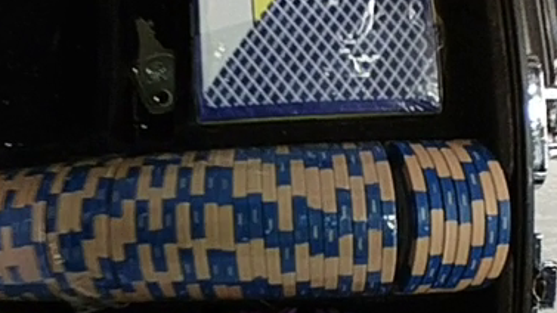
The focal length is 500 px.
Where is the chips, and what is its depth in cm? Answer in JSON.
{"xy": [179, 241], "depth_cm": 11.5}
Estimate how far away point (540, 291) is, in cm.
11.6
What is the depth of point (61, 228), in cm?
11.8
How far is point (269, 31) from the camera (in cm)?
12.5
